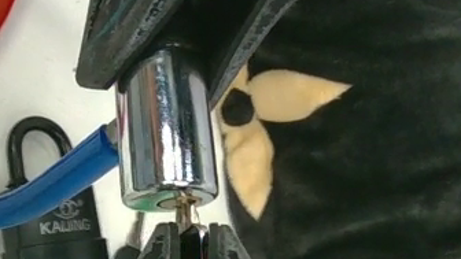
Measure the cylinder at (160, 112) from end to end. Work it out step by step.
Physical size ~ 3.8 cm
Opposite edges: (153, 55), (172, 209)
Apparent size = sqrt((172 - 153)**2 + (209 - 55)**2) = 155 px
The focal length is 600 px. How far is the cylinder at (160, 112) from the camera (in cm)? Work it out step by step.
Distance = focal length * physical size / apparent size = 600 * 3.8 / 155 = 14.7 cm
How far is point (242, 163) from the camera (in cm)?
44.9
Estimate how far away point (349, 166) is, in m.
0.40
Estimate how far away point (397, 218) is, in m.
0.39
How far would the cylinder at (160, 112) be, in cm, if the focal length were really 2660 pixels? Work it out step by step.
Distance = focal length * physical size / apparent size = 2660 * 3.8 / 155 = 65.2 cm
